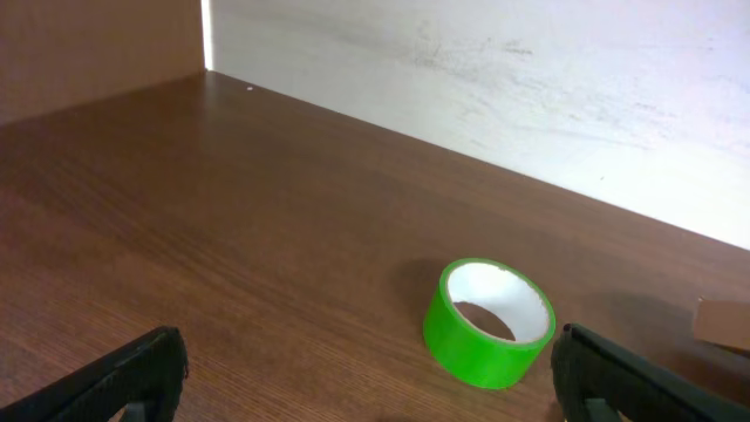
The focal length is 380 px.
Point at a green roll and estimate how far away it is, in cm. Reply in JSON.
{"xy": [485, 359], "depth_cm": 26.1}
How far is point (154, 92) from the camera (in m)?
0.59
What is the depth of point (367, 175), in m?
0.50
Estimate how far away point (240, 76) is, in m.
0.70
